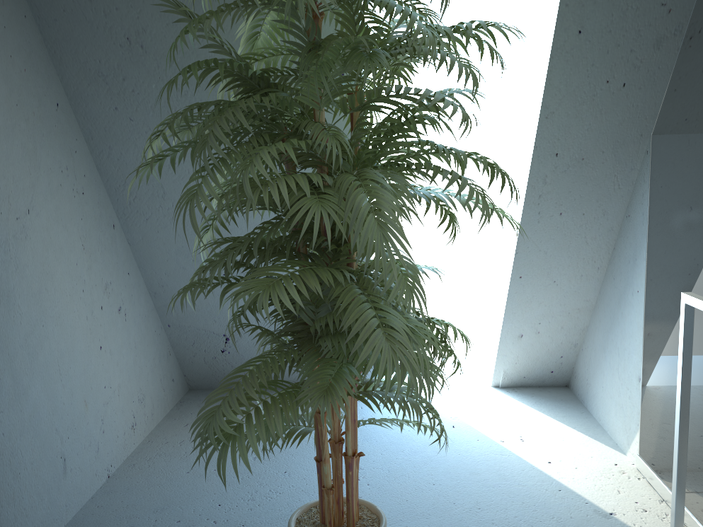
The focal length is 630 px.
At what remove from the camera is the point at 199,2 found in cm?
211

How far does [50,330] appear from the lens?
223 centimetres

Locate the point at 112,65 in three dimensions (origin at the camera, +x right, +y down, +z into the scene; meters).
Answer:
(-0.87, -0.72, 2.28)

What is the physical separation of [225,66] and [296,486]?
1699mm

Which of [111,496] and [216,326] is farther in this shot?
[216,326]

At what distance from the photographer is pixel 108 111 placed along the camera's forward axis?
2.41 metres

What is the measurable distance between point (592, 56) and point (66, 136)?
76.5 inches

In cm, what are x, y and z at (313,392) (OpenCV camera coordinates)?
(-8, 28, 137)

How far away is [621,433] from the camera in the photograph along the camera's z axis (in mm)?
2786

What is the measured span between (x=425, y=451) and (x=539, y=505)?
23.8 inches

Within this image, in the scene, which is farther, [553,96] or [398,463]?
[398,463]

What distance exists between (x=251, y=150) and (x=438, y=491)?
1631 mm

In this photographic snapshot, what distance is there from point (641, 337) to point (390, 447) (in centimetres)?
119

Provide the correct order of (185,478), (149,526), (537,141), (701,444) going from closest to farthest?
(701,444) < (149,526) < (537,141) < (185,478)

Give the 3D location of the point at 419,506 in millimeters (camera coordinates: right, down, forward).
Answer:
(256, 916, 2367)

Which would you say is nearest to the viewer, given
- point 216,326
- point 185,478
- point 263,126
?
point 263,126

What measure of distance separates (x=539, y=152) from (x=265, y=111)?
132 centimetres

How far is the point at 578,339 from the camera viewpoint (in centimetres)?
332

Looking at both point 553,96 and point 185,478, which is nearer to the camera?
point 553,96

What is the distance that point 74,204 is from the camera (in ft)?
7.93

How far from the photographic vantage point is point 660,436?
2383mm

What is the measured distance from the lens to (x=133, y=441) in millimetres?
2925

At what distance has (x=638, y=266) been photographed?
2.57 m
